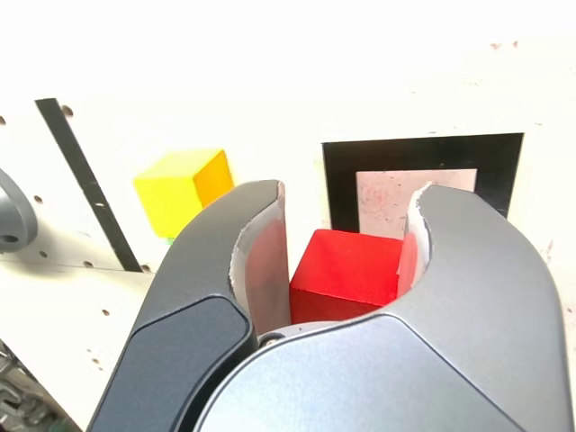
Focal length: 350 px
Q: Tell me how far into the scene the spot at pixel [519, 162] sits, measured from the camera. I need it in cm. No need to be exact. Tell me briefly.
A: The distance from the camera to the spot at pixel [519, 162] is 17 centimeters.
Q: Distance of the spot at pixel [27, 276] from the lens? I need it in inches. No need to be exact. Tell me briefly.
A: The camera sees the spot at pixel [27, 276] at a depth of 14 inches.
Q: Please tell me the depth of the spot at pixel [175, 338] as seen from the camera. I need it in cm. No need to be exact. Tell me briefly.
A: The spot at pixel [175, 338] sits 7 centimeters from the camera.
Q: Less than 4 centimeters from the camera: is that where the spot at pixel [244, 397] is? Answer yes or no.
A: no
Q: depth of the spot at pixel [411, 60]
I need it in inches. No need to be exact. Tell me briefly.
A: Measured from the camera, the spot at pixel [411, 60] is 6 inches away.
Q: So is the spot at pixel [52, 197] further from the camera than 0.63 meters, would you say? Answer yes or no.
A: no
